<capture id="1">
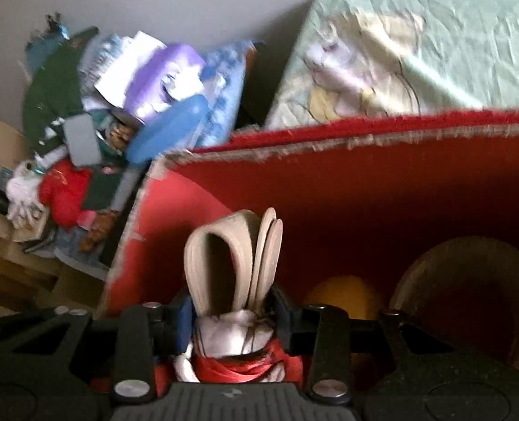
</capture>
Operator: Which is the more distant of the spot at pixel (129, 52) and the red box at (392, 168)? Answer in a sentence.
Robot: Depth comparison of the spot at pixel (129, 52) and the red box at (392, 168): the farther is the spot at pixel (129, 52).
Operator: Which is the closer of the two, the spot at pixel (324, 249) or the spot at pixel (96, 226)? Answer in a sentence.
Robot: Between the spot at pixel (324, 249) and the spot at pixel (96, 226), the one that comes first in depth is the spot at pixel (324, 249).
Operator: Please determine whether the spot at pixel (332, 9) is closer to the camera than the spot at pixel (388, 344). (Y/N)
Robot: N
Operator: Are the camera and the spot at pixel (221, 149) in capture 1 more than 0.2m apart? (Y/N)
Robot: N
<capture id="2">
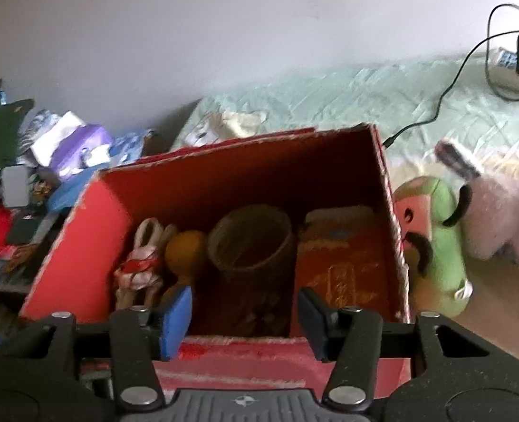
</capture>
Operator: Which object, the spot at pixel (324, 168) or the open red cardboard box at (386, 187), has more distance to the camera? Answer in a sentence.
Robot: Of the spot at pixel (324, 168) and the open red cardboard box at (386, 187), the more distant from the viewpoint is the spot at pixel (324, 168).
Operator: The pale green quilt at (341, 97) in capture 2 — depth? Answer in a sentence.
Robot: The distance between the camera and the pale green quilt at (341, 97) in capture 2 comes out to 0.58m.
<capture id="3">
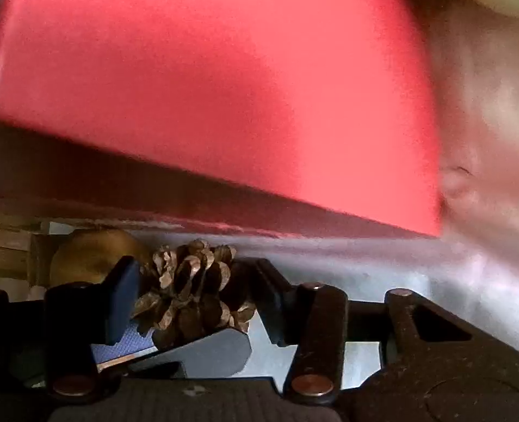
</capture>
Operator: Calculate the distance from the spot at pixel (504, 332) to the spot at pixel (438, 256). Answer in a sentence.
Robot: The spot at pixel (438, 256) lies at a distance from the spot at pixel (504, 332) of about 0.04m.
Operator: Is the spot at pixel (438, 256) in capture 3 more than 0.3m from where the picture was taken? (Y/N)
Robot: N
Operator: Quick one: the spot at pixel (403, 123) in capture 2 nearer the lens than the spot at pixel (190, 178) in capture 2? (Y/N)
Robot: N
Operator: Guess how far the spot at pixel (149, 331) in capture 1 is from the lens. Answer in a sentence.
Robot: Relative to the camera, the spot at pixel (149, 331) in capture 1 sits at a depth of 0.08m.
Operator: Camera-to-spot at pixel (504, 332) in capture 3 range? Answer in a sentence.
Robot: From the look of it, the spot at pixel (504, 332) in capture 3 is 0.11m from the camera.
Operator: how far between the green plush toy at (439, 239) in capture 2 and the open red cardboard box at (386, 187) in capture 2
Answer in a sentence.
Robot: The vector from the green plush toy at (439, 239) in capture 2 to the open red cardboard box at (386, 187) in capture 2 has a length of 0.08m.
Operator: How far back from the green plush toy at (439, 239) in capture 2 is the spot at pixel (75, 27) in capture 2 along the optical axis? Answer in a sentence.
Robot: Depth-wise, the spot at pixel (75, 27) in capture 2 exceeds the green plush toy at (439, 239) in capture 2 by 0.38m.
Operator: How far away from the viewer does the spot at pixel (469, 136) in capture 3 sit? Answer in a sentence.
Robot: The spot at pixel (469, 136) in capture 3 sits 0.13m from the camera.
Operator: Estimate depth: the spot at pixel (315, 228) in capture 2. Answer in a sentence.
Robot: Seen from the camera, the spot at pixel (315, 228) in capture 2 lies at a depth of 0.33m.
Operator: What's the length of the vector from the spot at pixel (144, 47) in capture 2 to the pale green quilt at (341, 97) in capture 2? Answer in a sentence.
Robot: As the crow flies, the spot at pixel (144, 47) in capture 2 to the pale green quilt at (341, 97) in capture 2 is 0.42m.
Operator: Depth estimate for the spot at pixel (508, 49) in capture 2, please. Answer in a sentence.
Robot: The scene depth at the spot at pixel (508, 49) in capture 2 is 0.51m.
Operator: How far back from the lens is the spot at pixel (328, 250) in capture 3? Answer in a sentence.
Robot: The z-distance from the camera to the spot at pixel (328, 250) in capture 3 is 0.16m.
